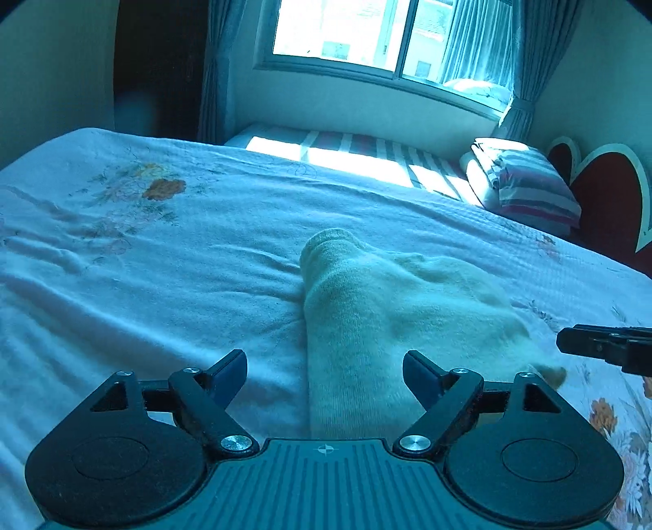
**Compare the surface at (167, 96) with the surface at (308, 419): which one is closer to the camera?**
The surface at (308, 419).

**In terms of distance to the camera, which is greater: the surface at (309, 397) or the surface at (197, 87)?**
The surface at (197, 87).

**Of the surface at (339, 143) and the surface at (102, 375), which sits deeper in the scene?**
The surface at (339, 143).

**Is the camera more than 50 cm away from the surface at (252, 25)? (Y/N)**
Y.

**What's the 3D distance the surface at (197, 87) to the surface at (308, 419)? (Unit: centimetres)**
Approx. 213 cm.

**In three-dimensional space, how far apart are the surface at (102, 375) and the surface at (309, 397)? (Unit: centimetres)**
Approx. 13 cm.

